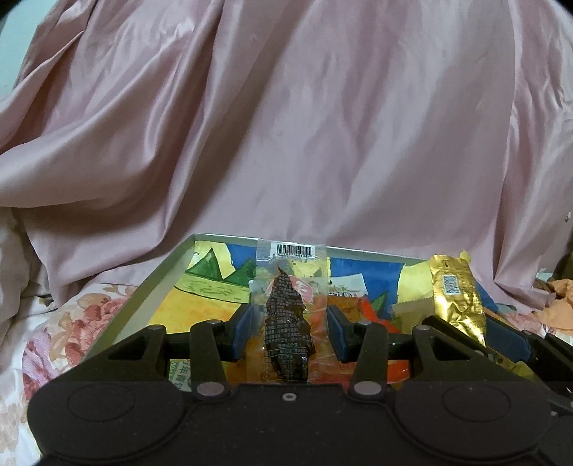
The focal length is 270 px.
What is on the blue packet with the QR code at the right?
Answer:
That packet is gold, not blue.
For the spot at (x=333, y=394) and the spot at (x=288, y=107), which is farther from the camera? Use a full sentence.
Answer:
Of the spot at (x=333, y=394) and the spot at (x=288, y=107), the one sitting further away is the spot at (x=288, y=107).
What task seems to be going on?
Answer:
Moving a packet into or out of a box
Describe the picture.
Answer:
A black gripper is at a clear packet with dark contents over a colorfully patterned box holding other packages, with a pink satin cloth behind and a floral cloth underneath.
